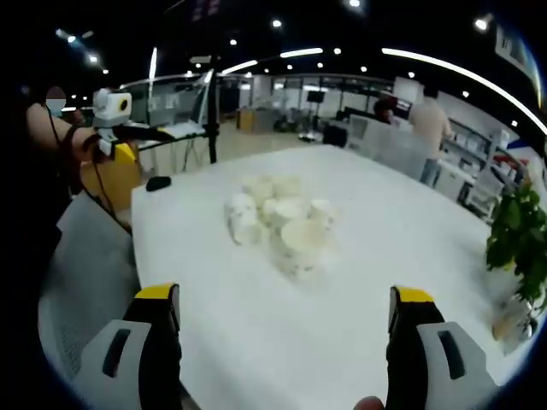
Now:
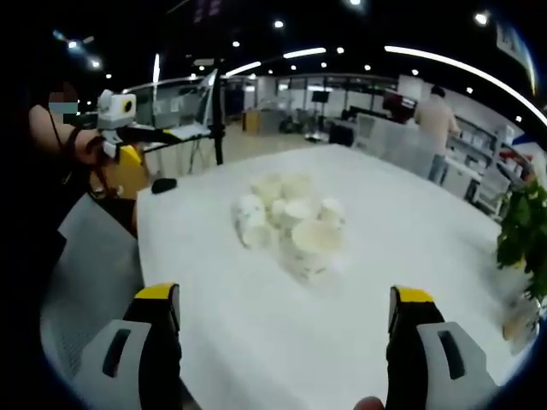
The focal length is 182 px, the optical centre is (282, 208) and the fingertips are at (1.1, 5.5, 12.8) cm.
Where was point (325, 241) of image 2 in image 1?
[313, 240]
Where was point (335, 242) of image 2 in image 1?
[323, 241]
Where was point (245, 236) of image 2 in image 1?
[237, 234]
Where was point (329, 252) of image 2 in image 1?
[318, 250]
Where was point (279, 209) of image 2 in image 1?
[270, 209]
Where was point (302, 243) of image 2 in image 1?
[292, 242]
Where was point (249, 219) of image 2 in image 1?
[241, 217]
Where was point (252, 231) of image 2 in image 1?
[244, 229]
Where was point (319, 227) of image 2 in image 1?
[308, 226]
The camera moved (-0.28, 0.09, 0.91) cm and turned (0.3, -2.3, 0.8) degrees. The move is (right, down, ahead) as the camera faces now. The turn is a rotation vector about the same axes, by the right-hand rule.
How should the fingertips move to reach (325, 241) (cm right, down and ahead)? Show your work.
In image 1: (313, 240)
Lens distortion: small
Without the rotation = (313, 240) rotated by (-0.3, 2.3, -0.8) degrees = (321, 241)
Parallax in x = 321 − 325 = -4 px, too small to triangulate
Estimated depth ≈ 24.8 cm
Right of the camera ≈ 6.0 cm
Down from the camera ≈ 4.7 cm
From the fingertips = (right, down, depth) − fingertips = (6.0, 4.7, 24.8) − (1.1, 5.5, 12.8) = (4.9, -0.8, 12.0) cm
If I closed now, would that point be between the fingertips? no
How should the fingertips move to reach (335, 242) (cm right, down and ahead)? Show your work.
In image 1: (323, 241)
Lens distortion: small
Without the rotation = (323, 241) rotated by (-0.3, 2.3, -0.8) degrees = (331, 242)
Parallax in x = 331 − 335 = -4 px, too small to triangulate
Estimated depth ≈ 24.7 cm
Right of the camera ≈ 7.5 cm
Down from the camera ≈ 4.8 cm
From the fingertips = (right, down, depth) − fingertips = (7.5, 4.8, 24.7) − (1.1, 5.5, 12.8) = (6.4, -0.7, 11.9) cm
If I closed now, would that point be between the fingertips? no
